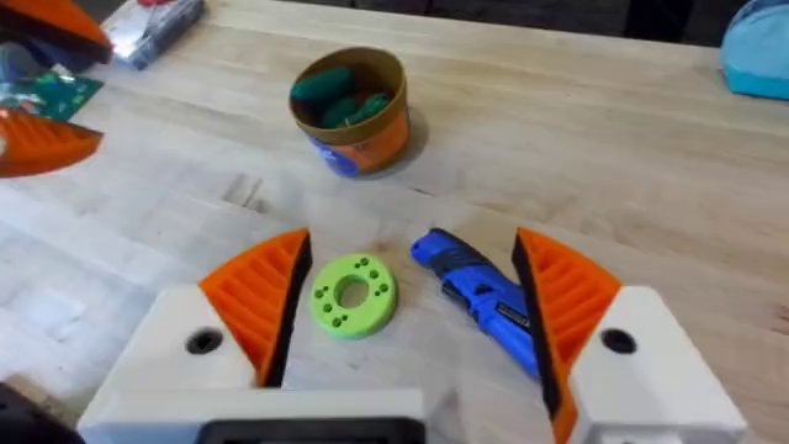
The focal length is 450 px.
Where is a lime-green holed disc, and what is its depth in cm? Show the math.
Location: (349, 322)
Endpoints: (310, 296), (396, 296)
Size in pixels = 396 − 310 = 86 px
Actual size ≈ 9.0 cm
Distance = focal length × actual size / size in pixels = 450 × 9.0 / 86 = 47.1 cm
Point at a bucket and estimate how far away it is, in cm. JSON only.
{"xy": [360, 148], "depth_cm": 50.7}
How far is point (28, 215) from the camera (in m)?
0.661
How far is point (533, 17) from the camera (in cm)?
204.4
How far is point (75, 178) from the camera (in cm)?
68.3
